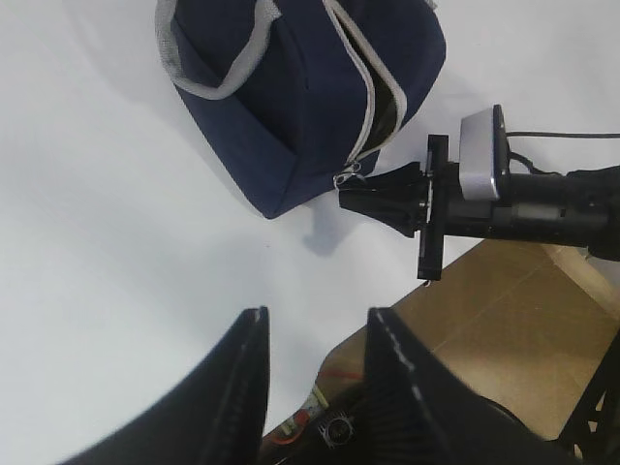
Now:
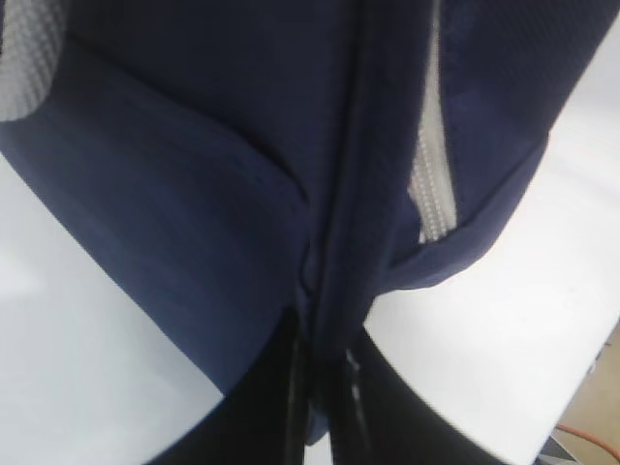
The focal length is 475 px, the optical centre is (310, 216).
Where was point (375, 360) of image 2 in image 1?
on the gripper
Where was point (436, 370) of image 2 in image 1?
[337, 265]
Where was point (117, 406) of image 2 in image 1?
[191, 248]
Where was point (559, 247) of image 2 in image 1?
hidden
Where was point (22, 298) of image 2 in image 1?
[154, 193]
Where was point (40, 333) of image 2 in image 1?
[160, 210]
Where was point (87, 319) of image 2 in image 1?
[182, 208]
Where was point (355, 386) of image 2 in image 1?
on the gripper
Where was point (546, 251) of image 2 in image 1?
hidden
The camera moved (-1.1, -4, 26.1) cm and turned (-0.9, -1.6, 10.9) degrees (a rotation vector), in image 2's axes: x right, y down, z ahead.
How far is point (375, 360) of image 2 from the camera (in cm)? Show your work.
In image 1: it moves with the camera, so can't triangulate
Estimated depth ≈ 9.0 cm
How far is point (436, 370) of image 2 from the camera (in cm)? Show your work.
In image 1: (337, 265)
Lens distortion: small
Without the rotation = (337, 265) rotated by (0.9, 1.6, -10.9) degrees = (358, 250)
Parallax in y = 250 − 370 = -120 px
Pixels from centre = 250 − 216 = 34 px
Depth = (focal length × move down − pixels from centre × move ahead) / parallax = (475 × (-4) − 34 × 26.1) / (-120) = (-1900 − 887.4) / (-120) = -2787.4 / (-120) = 23.2 cm
